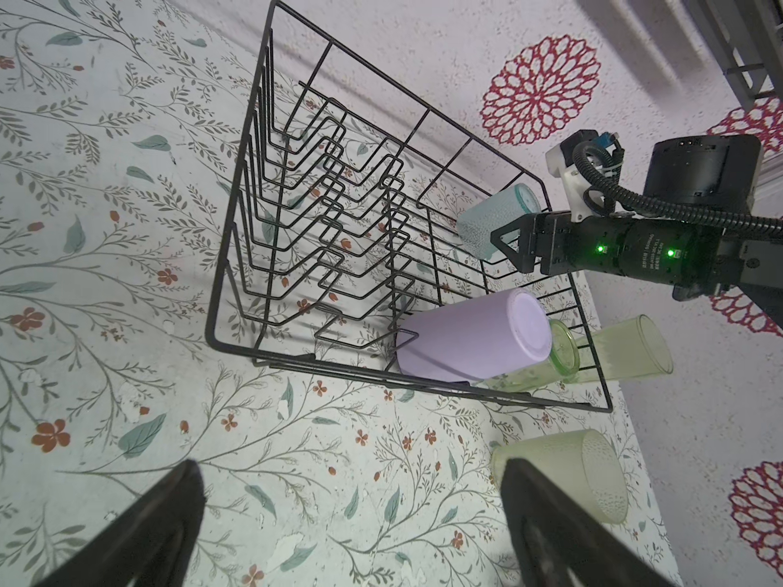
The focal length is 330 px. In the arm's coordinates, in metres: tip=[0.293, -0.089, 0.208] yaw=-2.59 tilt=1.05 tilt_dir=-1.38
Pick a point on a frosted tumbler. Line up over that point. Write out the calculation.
Frosted tumbler: at (576, 457)
Where the gripper would land: (211, 477)
Error right in the image ≈ 0.311 m
Error up in the image ≈ 0.013 m
Image right, in the arm's axes = (cos(yaw), sin(yaw)) = (cos(-2.59), sin(-2.59)) = (-0.852, -0.524)
Image up, in the arm's axes = (-sin(yaw), cos(yaw)) = (0.524, -0.852)
Move = error right × image right + error up × image up = 0.311 × (-0.852, -0.524) + 0.013 × (0.524, -0.852) = (-0.258, -0.174) m
New position = tip + move = (0.293, -0.089) + (-0.258, -0.174) = (0.035, -0.263) m
Length of the move = √((-0.258)² + (-0.174)²) = 0.311 m
Lined up to begin with (within 0.02 m)? 0.311 ≥ 0.02, so no
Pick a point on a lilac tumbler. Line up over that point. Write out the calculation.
Lilac tumbler: at (484, 337)
Where the gripper would land: (211, 477)
Error right in the image ≈ 0.176 m
Error up in the image ≈ 0.097 m
Image right, in the arm's axes = (cos(yaw), sin(yaw)) = (cos(-2.59), sin(-2.59)) = (-0.852, -0.524)
Image up, in the arm's axes = (-sin(yaw), cos(yaw)) = (0.524, -0.852)
Move = error right × image right + error up × image up = 0.176 × (-0.852, -0.524) + 0.097 × (0.524, -0.852) = (-0.099, -0.175) m
New position = tip + move = (0.293, -0.089) + (-0.099, -0.175) = (0.194, -0.264) m
Length of the move = √((-0.099)² + (-0.175)²) = 0.201 m
Lined up to begin with (within 0.02 m)? 0.201 ≥ 0.02, so no
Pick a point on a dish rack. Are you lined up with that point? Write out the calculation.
Dish rack: at (354, 182)
Where the gripper would land: (211, 477)
Error right in the image ≈ 0.124 m
Error up in the image ≈ 0.345 m
Image right, in the arm's axes = (cos(yaw), sin(yaw)) = (cos(-2.59), sin(-2.59)) = (-0.852, -0.524)
Image up, in the arm's axes = (-sin(yaw), cos(yaw)) = (0.524, -0.852)
Move = error right × image right + error up × image up = 0.124 × (-0.852, -0.524) + 0.345 × (0.524, -0.852) = (0.075, -0.359) m
New position = tip + move = (0.293, -0.089) + (0.075, -0.359) = (0.368, -0.448) m
Length of the move = √(0.075² + (-0.359)²) = 0.367 m
Lined up (within 0.02 m)? 0.367 ≥ 0.02, so no
